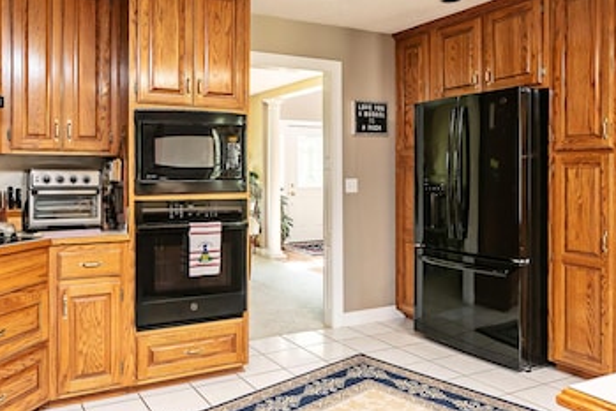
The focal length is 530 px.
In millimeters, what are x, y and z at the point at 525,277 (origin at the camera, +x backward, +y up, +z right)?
(-3295, -422, 1274)

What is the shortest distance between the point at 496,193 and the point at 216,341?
1.89 m

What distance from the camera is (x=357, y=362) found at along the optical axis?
3.40 m

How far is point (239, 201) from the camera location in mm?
3103

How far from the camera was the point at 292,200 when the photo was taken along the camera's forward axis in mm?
8874

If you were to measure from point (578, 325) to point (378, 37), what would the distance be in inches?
98.5

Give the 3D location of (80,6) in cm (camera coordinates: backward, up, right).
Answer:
(-284, 112, -129)

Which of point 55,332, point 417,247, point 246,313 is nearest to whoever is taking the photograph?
point 55,332

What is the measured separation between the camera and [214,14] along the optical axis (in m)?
2.94

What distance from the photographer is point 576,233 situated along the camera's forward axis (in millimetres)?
3228

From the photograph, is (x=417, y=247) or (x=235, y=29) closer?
(x=235, y=29)

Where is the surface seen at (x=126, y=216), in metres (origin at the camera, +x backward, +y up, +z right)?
(-2.84, -0.06, -1.00)

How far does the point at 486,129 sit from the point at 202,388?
2.27m

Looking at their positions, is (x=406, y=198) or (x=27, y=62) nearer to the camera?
(x=27, y=62)

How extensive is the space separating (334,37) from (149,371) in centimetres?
274

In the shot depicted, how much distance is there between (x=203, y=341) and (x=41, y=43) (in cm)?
188

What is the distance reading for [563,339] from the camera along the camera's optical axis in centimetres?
332

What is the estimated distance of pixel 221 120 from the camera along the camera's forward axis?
2.98 metres

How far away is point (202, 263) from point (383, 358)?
1360 mm

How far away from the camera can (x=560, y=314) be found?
333cm

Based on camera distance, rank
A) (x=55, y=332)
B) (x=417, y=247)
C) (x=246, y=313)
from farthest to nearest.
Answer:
(x=417, y=247)
(x=246, y=313)
(x=55, y=332)

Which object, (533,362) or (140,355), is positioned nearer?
(140,355)

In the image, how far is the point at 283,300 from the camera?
16.6 ft
